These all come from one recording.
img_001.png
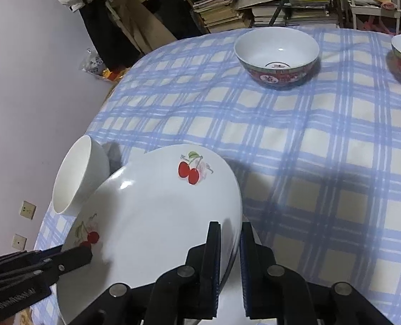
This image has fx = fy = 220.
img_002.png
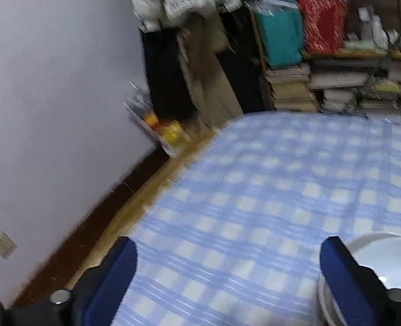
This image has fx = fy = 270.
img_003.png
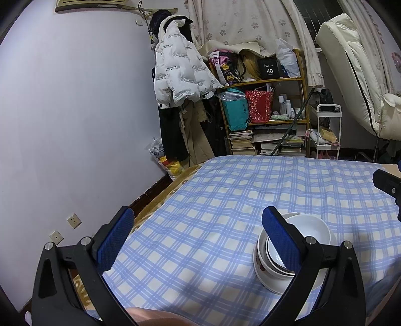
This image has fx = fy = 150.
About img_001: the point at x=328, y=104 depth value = 217 millimeters
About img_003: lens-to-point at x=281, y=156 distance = 595 millimeters
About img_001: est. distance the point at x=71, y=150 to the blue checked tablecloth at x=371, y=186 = 447 millimeters
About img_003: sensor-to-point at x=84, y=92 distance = 806 millimeters
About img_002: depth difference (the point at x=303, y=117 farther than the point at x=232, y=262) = 265 millimeters
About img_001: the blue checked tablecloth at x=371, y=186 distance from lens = 161 millimeters
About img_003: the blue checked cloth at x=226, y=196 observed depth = 467 millimeters
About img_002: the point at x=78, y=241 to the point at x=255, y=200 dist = 1000 millimeters
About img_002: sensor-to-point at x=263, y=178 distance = 491 millimeters
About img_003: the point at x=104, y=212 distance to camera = 982 millimeters
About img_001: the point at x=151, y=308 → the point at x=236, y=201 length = 80 millimeters
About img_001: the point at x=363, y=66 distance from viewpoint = 218 millimeters
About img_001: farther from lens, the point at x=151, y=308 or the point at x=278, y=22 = The point at x=278, y=22
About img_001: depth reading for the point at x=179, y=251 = 152 millimeters
